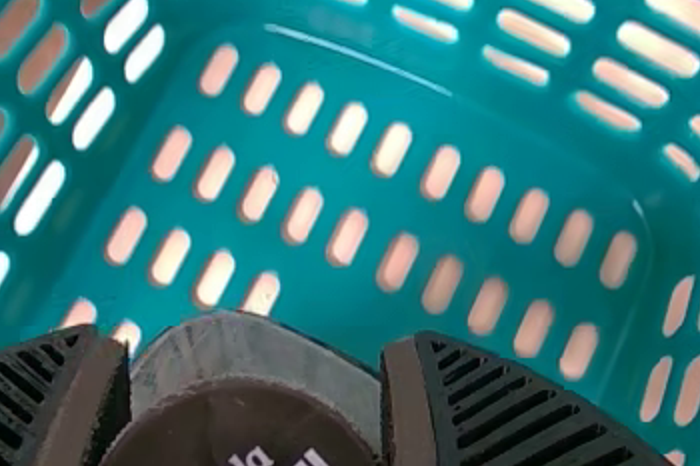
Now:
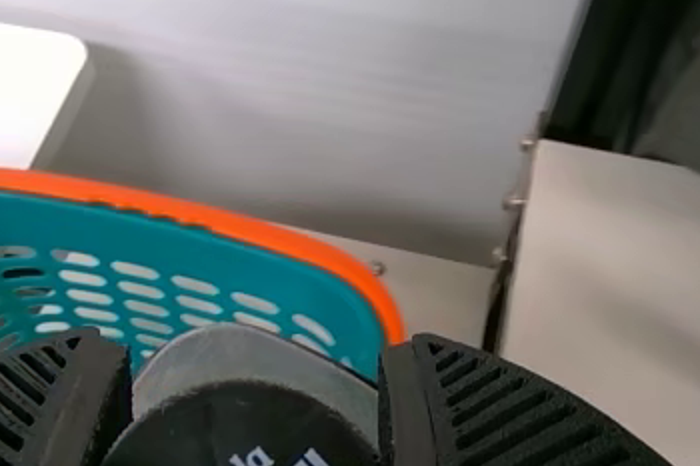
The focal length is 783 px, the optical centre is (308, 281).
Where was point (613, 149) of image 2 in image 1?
out of view
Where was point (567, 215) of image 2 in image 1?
out of view
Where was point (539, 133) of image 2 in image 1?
out of view
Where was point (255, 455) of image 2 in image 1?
moved
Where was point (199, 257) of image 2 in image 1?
out of view
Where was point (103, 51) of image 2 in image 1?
out of view
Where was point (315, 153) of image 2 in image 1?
out of view
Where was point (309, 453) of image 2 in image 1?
moved
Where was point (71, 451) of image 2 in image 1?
on the gripper
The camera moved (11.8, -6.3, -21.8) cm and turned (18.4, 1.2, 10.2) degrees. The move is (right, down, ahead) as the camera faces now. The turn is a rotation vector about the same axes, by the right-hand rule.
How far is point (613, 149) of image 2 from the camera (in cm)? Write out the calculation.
Match in image 1: out of view, so can't triangulate
Depth ≈ 44.3 cm
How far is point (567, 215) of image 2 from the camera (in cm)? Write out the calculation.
Match in image 1: out of view, so can't triangulate
Depth ≈ 41.9 cm
